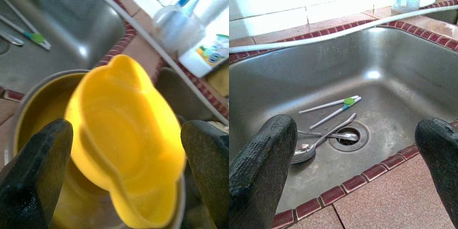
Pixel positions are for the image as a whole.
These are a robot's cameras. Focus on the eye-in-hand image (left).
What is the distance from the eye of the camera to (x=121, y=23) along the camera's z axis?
367mm

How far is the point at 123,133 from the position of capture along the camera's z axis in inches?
8.00

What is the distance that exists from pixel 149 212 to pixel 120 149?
0.219ft

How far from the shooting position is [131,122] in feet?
0.692

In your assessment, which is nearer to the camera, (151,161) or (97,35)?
(151,161)

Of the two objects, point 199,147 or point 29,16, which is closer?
point 199,147

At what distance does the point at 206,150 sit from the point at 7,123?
137 millimetres

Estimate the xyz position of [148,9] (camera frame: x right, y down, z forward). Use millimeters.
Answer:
(78, -243, 439)

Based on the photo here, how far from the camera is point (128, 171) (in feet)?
0.595

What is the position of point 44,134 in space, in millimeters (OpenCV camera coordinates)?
(-28, 8, 77)

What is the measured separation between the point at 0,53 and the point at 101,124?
0.950 feet

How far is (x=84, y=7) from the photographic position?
392 mm

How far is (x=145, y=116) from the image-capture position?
0.212 m

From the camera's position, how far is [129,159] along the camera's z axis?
0.192 metres

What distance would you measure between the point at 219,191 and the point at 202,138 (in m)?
0.022

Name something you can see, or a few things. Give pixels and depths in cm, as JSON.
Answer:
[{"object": "yellow bowl", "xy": [124, 143], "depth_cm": 19.8}]

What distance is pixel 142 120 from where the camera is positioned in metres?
0.212

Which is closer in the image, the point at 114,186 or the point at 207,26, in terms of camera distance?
the point at 114,186
